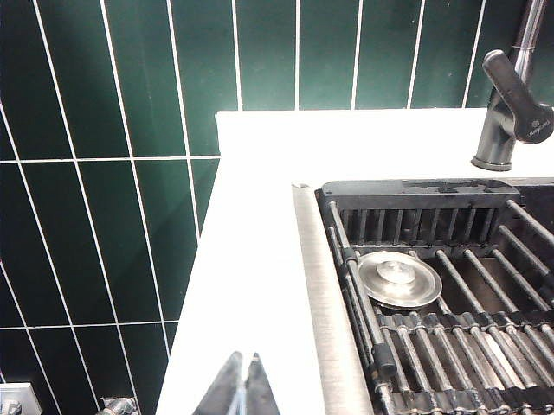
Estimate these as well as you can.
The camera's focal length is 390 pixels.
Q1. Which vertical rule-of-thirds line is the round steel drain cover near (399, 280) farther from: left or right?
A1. left

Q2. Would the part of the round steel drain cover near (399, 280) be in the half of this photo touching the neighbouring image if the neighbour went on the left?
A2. no

